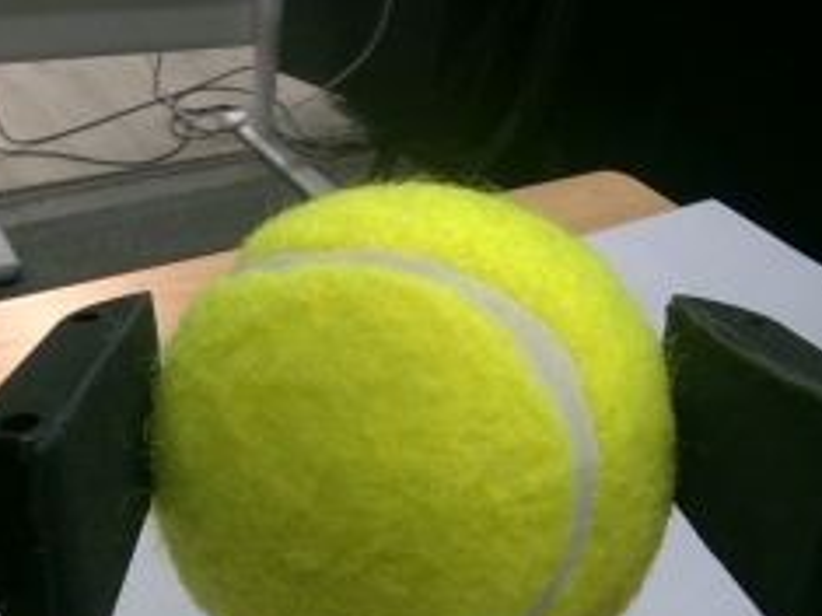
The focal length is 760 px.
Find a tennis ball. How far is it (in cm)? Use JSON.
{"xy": [414, 421], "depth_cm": 8.3}
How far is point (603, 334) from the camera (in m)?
0.091
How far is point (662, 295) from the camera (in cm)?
52.3
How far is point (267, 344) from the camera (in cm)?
8.8
